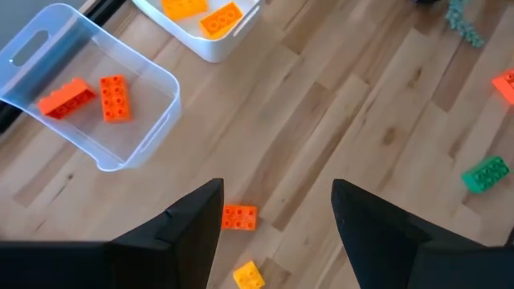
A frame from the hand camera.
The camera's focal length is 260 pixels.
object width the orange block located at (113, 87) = 3 cm.
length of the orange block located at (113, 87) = 6 cm.
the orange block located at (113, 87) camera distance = 36 cm.
